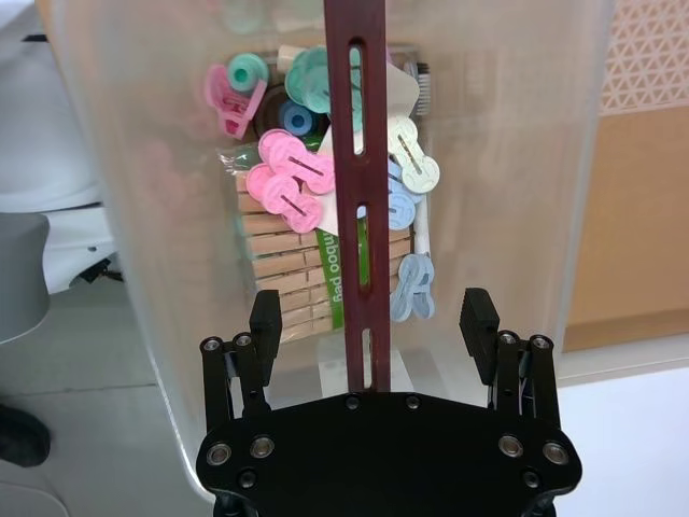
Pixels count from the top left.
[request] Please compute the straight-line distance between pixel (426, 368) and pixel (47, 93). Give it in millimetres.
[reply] 436 millimeters
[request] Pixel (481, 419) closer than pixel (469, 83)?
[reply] Yes
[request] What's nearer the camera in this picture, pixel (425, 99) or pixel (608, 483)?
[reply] Pixel (425, 99)
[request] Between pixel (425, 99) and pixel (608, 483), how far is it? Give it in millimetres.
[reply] 422 millimeters
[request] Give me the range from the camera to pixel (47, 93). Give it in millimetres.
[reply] 393 millimeters
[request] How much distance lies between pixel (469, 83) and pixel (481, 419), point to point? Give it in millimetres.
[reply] 247 millimeters
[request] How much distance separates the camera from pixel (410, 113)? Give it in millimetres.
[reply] 277 millimeters
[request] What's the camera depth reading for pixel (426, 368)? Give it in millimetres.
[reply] 382 millimeters
